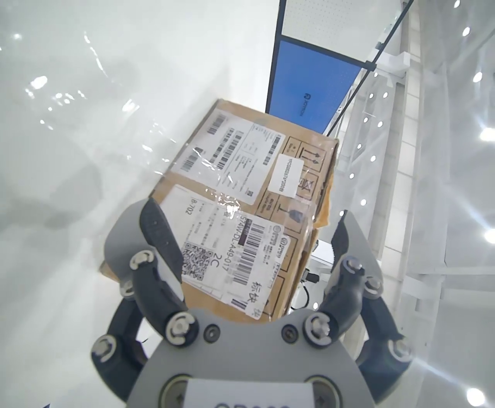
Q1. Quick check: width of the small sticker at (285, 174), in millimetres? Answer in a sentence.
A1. The width across the small sticker at (285, 174) works out to 30 millimetres.

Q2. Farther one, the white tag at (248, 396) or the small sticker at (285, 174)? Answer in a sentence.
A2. Of the pair the white tag at (248, 396) and the small sticker at (285, 174), the one farther out is the small sticker.

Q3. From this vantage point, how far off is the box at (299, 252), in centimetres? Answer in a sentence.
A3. Seen from the camera, the box at (299, 252) lies at a depth of 17.4 centimetres.

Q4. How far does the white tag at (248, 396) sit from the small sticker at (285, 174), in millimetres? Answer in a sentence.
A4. As the crow flies, the small sticker at (285, 174) to the white tag at (248, 396) is 182 millimetres.

